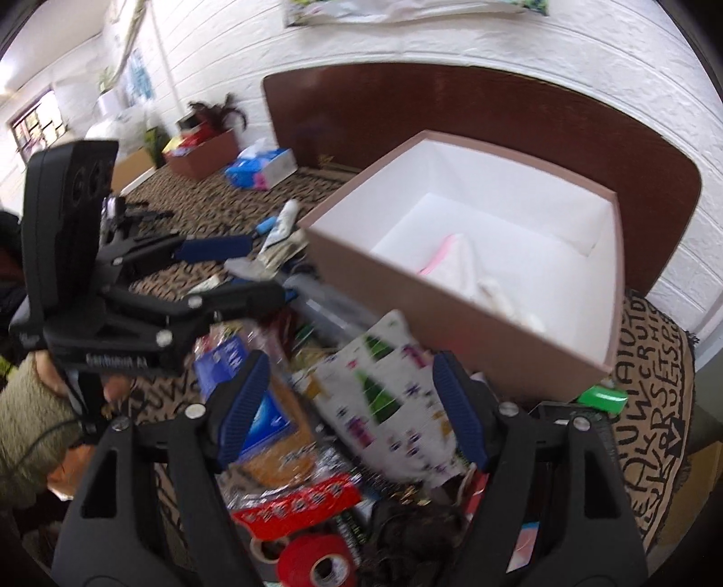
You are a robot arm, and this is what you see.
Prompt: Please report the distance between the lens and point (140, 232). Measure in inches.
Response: 22.8 inches, roughly.

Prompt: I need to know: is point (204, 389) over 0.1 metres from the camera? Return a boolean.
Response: True

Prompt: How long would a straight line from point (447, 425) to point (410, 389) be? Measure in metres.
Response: About 0.038 metres.

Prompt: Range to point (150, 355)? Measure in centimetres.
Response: Somewhere near 8.9 centimetres.

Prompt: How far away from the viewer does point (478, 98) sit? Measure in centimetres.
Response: 28.0 centimetres, roughly.

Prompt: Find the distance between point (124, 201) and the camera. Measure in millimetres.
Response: About 462 millimetres.

